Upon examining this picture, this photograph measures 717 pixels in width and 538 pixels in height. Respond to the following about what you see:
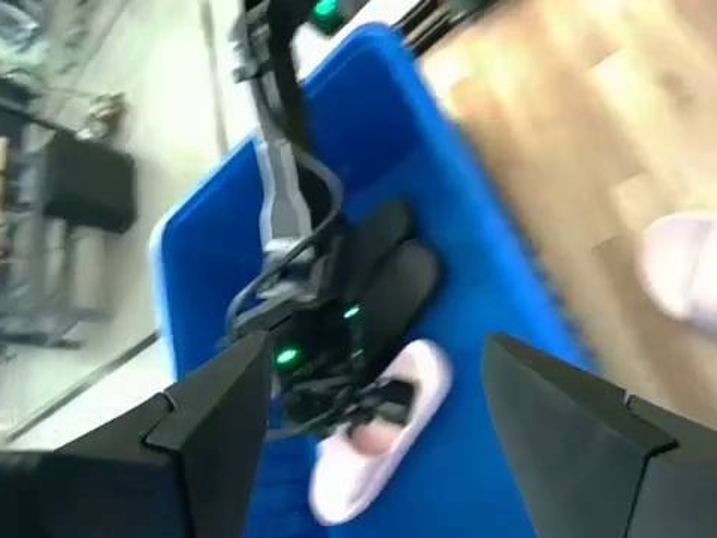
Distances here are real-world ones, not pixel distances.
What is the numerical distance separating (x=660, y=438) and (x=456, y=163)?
0.357m

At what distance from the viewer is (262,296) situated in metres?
0.392

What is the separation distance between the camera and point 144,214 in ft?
10.860

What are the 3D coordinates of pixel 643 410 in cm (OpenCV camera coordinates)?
(4.1, 2.0, 7.0)

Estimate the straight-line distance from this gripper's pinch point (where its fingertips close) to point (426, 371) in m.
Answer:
0.380

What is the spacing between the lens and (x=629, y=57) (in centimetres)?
53.0

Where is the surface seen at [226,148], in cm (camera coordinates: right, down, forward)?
(-76.1, -69.0, 276.0)

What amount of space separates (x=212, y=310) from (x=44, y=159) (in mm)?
3186

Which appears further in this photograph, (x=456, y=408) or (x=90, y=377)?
(x=90, y=377)

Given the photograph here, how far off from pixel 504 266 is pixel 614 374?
21.4cm

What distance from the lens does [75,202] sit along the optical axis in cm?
310.1

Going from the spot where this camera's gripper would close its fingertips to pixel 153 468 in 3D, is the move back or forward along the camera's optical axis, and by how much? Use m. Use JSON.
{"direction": "back", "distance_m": 0.060}

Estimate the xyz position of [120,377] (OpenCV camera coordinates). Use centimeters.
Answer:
(-153.3, 69.6, 304.4)

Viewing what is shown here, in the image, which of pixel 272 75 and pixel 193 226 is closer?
pixel 272 75

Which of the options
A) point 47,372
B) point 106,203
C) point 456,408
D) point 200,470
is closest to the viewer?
point 200,470

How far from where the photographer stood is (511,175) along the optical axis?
23.46 inches

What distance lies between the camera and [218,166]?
2.061ft

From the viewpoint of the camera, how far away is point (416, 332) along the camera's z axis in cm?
62.0

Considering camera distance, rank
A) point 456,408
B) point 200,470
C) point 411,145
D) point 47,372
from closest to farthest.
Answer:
point 200,470
point 456,408
point 411,145
point 47,372

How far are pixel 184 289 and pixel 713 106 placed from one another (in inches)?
24.76

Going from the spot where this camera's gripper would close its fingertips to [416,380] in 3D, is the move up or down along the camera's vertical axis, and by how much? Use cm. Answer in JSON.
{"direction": "down", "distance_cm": 9.0}

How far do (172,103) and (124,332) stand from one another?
1623 mm

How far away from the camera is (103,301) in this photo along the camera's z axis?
3.455 m

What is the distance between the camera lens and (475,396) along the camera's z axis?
551mm

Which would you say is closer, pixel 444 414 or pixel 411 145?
pixel 444 414

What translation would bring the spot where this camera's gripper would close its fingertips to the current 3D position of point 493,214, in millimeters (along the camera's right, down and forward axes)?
(94, -61, 257)

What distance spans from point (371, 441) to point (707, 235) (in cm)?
38.4
